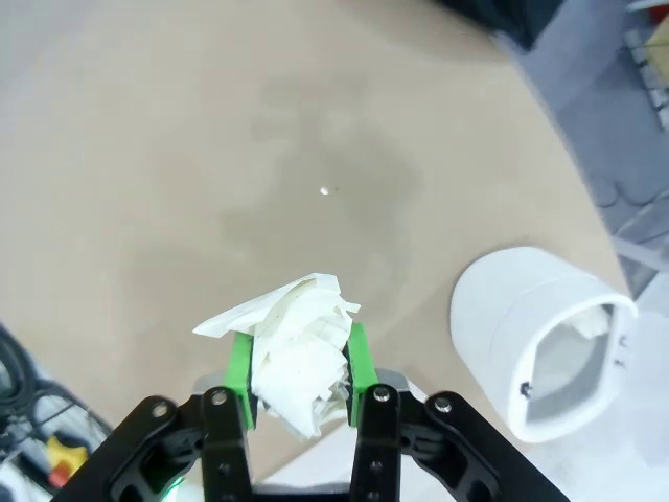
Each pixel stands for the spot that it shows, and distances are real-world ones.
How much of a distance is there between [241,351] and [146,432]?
0.147 feet

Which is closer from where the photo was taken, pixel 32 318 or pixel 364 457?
pixel 364 457

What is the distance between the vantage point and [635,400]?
1062 mm

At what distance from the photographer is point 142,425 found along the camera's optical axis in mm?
88

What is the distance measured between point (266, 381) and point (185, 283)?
0.820ft

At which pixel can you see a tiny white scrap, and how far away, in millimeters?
[325, 191], 322 millimeters

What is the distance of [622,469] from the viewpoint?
889 mm

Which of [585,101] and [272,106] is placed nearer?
[272,106]

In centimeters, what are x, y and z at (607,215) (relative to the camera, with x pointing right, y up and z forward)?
(117.7, 19.1, 134.0)

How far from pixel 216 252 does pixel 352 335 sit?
22.8cm

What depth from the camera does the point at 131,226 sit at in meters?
0.31

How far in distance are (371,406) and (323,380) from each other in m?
0.03

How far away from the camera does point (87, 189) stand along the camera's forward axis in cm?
29.8

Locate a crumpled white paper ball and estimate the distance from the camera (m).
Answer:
(303,352), 0.123 m

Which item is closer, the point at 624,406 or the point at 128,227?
the point at 128,227

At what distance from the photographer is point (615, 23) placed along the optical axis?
1.07m

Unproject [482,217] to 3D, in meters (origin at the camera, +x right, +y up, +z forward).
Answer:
(0.140, 0.041, 0.342)

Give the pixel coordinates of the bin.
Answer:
[545, 350]

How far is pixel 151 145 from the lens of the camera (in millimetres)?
293

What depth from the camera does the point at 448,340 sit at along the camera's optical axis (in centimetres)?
38.1
